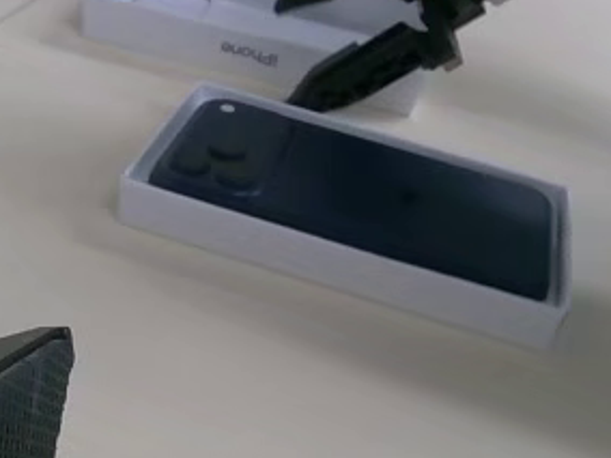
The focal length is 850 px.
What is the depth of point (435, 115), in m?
0.415
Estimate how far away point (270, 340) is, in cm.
27.8
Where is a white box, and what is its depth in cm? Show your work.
Location: (487, 310)
Opposite edges: (149, 146), (571, 276)
Apparent span = sqrt((571 - 149)^2 + (276 - 146)^2) = 442 px
Actual span: about 16.5 cm
Distance = focal length * actual span / apparent span = 850 * 16.5 / 442 = 31.7 cm
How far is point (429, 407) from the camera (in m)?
0.268
